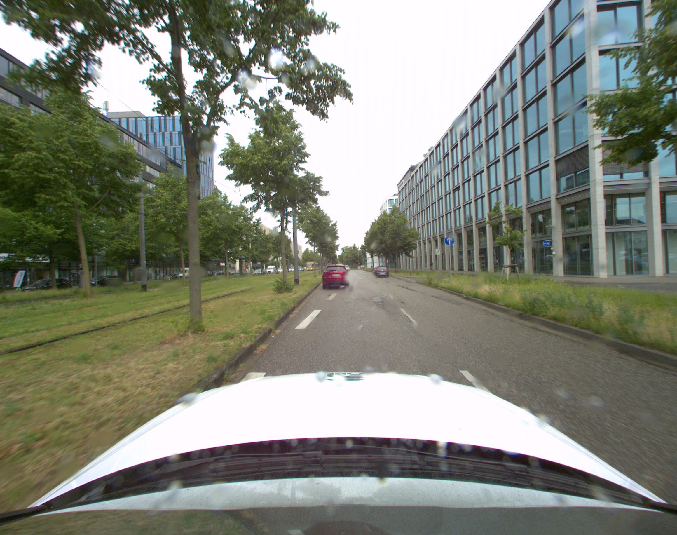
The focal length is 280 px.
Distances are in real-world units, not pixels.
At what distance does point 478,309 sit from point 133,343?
9.32m

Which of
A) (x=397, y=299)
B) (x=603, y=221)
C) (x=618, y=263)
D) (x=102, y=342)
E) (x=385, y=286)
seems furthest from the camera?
(x=618, y=263)

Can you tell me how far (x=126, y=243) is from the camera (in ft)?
106

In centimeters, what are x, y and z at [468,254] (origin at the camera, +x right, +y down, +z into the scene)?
(2058, -213, 4506)

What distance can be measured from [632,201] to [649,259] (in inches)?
196

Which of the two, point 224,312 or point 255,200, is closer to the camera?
point 224,312

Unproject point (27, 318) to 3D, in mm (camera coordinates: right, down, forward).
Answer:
(-10004, 1632, 9059)

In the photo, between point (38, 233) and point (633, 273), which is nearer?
point (38, 233)

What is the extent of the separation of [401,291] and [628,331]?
10867mm

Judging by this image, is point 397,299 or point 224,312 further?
point 397,299

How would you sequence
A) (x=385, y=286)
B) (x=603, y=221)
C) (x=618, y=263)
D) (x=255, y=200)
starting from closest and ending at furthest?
(x=255, y=200)
(x=385, y=286)
(x=603, y=221)
(x=618, y=263)

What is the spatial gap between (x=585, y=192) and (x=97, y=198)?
1402 inches

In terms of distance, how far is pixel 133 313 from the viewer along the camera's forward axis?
9437 millimetres

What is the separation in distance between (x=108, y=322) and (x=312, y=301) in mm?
7022

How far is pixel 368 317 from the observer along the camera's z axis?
823 centimetres

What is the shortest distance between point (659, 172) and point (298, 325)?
30.3 meters

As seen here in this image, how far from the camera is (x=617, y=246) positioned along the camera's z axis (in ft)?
82.1

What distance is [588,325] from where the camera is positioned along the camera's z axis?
5854mm

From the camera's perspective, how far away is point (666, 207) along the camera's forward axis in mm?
23295

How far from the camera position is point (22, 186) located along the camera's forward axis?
14918 millimetres

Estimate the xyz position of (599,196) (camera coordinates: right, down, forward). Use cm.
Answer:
(2013, -542, 2193)

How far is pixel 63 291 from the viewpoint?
2293cm

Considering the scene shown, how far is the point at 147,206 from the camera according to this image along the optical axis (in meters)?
23.5
